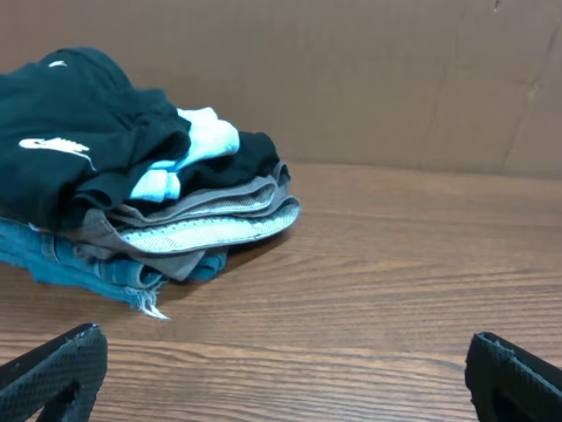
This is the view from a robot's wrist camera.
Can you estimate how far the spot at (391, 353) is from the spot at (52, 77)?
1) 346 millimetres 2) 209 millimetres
1)

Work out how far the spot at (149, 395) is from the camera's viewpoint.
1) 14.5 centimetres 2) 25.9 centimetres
2)

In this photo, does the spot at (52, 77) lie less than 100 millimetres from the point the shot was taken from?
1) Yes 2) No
2)

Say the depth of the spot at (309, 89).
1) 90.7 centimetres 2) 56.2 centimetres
2)

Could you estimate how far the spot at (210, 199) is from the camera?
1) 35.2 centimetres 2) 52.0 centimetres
1)

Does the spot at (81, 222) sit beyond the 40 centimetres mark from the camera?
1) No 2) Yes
1)

